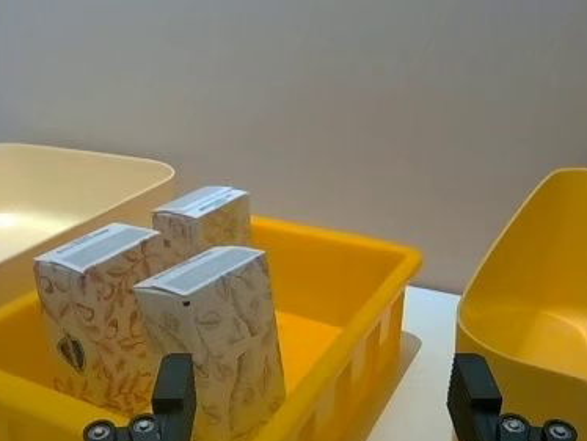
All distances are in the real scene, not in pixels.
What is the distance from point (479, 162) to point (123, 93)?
33.0 centimetres

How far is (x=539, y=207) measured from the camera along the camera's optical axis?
0.398 meters

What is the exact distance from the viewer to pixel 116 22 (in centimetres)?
56.2

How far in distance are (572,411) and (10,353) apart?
269 millimetres

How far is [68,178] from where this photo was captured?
0.614 meters

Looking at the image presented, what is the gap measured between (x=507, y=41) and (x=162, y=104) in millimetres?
301

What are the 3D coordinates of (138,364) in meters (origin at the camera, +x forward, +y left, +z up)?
(0.333, 0.085, -0.079)

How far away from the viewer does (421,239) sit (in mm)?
515

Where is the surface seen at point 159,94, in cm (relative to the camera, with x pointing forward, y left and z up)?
(56.9, 12.3, 11.4)

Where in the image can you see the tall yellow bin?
(520,267)

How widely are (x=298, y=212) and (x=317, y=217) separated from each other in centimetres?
1.8

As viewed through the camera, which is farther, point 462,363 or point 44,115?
point 44,115

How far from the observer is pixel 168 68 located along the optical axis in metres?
0.556

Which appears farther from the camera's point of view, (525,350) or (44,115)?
(44,115)

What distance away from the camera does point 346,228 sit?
53.8cm

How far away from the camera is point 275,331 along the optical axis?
0.318m

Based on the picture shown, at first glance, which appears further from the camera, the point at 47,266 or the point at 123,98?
the point at 123,98

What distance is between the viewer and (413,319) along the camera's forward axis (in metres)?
0.468
